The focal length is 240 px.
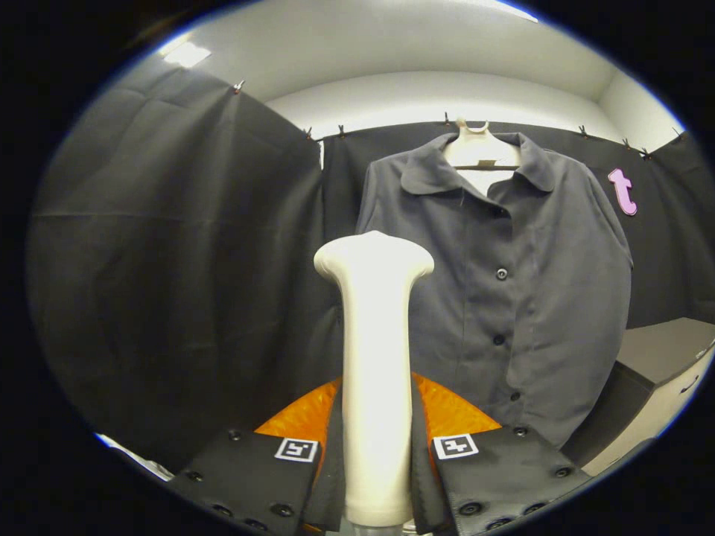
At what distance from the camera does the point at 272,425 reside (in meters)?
0.079

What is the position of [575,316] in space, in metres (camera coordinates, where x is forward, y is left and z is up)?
(0.228, -0.297, -0.073)

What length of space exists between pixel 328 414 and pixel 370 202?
34.9 centimetres

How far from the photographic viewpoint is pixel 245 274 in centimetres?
73.9

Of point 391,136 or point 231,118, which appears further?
point 391,136

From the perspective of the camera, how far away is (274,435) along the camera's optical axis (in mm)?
71

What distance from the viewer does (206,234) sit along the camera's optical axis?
0.606 metres

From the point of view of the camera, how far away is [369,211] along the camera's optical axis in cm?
37.2

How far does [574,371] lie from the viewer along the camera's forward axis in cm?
20.5

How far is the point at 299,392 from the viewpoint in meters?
0.891

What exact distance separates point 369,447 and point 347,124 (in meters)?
1.841

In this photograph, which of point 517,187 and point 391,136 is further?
point 391,136

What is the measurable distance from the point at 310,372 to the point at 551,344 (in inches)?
38.14

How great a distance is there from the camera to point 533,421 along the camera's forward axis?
209 mm

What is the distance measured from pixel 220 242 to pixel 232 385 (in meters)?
0.510

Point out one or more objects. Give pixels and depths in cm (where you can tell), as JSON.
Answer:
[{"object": "dark grey button-up shirt", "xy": [528, 290], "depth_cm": 26.7}, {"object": "white hanger", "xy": [480, 151]}, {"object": "white garment steamer", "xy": [375, 356], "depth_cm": 11.2}, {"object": "white cabinet", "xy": [669, 372]}]

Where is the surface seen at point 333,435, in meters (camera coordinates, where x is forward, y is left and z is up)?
(0.076, 0.012, -0.077)

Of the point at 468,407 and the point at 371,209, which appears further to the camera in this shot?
the point at 371,209
